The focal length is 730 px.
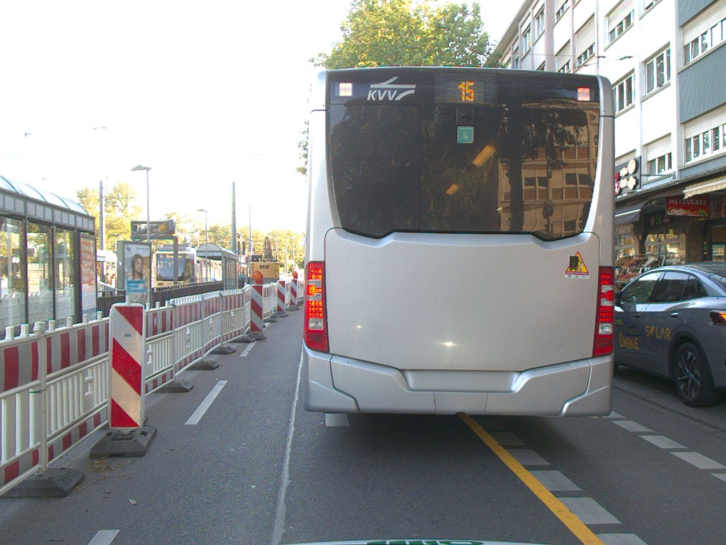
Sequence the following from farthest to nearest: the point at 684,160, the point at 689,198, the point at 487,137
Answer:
1. the point at 684,160
2. the point at 689,198
3. the point at 487,137

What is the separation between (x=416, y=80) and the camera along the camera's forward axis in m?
5.72

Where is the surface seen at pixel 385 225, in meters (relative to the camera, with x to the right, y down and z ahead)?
(0.17, -0.35, 5.70)

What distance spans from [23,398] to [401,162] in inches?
121

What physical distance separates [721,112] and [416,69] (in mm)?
17145

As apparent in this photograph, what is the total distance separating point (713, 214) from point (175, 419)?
706 inches

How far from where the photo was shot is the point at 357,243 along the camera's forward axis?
18.7 ft

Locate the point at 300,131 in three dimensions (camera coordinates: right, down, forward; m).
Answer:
(-3.94, -8.46, 46.31)

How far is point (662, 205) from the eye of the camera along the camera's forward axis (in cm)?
2296

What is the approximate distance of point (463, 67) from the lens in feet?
18.9

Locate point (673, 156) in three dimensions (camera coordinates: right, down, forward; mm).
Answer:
(9592, -3425, 22295)

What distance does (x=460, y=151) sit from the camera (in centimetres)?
569

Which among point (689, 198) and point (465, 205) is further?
point (689, 198)

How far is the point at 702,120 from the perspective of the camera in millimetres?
20933

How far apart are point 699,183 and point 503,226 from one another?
13.3 m

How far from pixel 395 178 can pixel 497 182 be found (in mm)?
793

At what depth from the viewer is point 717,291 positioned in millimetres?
8202

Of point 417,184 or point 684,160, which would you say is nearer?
point 417,184

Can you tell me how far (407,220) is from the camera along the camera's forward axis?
570 centimetres

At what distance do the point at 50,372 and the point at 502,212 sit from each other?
3547 millimetres

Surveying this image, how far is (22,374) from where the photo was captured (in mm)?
4745

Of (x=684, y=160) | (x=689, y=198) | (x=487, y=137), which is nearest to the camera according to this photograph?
(x=487, y=137)
